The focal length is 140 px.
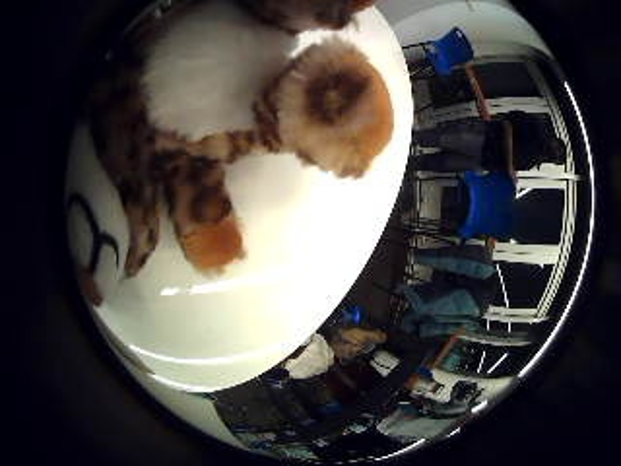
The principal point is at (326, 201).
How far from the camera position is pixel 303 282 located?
0.093 meters

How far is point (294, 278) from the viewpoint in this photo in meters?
0.088

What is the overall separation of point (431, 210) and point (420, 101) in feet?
6.042

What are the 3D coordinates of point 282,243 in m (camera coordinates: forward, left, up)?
(0.084, 0.028, -0.028)

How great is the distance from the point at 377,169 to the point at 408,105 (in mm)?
158

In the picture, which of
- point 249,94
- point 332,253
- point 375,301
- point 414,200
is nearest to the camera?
point 249,94

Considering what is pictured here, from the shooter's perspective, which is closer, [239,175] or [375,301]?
[239,175]

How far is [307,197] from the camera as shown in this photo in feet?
0.309

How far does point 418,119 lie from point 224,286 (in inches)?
111.38

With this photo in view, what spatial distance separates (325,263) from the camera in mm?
103

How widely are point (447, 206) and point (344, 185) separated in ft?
7.436

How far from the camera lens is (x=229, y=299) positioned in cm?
6.3

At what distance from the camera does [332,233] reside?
107 mm

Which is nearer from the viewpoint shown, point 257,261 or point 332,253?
point 257,261

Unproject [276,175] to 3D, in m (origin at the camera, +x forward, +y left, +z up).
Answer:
(0.082, 0.031, 0.013)

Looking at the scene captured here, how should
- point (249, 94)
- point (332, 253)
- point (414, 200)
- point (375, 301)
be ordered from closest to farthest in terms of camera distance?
1. point (249, 94)
2. point (332, 253)
3. point (375, 301)
4. point (414, 200)

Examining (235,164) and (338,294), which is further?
(338,294)

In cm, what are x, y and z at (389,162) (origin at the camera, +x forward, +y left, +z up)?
(15.0, -6.8, 4.0)

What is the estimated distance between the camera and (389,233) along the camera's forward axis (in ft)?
4.823

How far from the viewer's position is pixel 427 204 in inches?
74.41

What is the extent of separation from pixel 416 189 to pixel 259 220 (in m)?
2.052

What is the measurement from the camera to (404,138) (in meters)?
0.174

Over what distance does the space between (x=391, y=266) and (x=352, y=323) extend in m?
1.048
